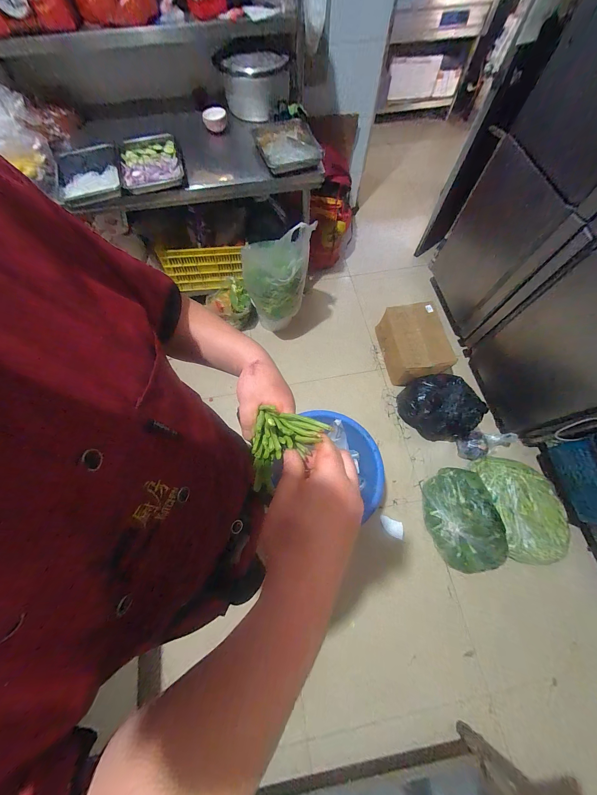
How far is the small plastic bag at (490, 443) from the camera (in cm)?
142.3
